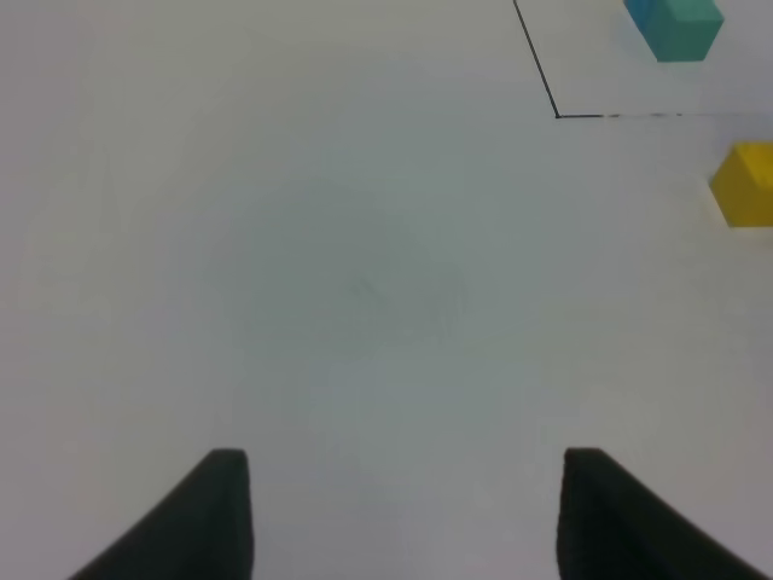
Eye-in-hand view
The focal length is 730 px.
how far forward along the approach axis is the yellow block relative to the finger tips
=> 35.8 cm.
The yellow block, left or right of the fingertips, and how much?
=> Right 22.1 cm.
